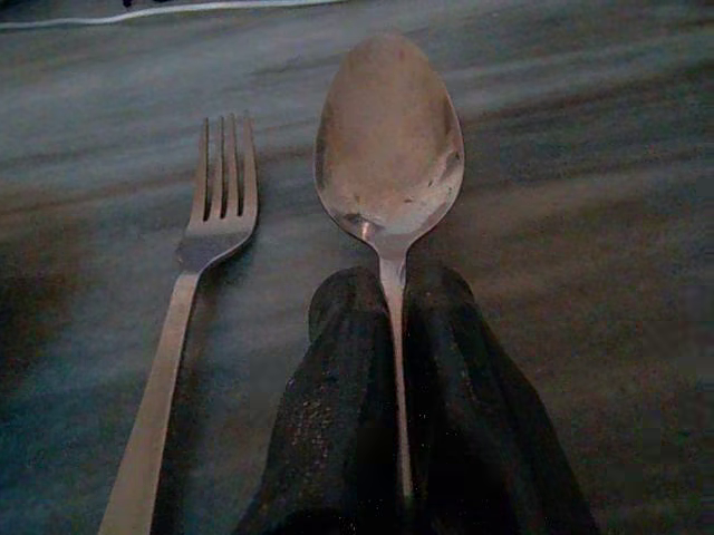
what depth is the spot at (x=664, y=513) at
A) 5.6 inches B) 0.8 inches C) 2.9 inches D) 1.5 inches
C
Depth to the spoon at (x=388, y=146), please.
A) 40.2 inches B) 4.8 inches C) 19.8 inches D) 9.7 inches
B
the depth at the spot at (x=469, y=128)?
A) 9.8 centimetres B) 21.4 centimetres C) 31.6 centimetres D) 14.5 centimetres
D
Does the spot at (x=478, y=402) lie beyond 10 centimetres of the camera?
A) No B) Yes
A
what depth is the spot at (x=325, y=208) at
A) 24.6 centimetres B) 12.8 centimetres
B
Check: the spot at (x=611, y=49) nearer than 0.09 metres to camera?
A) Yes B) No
B
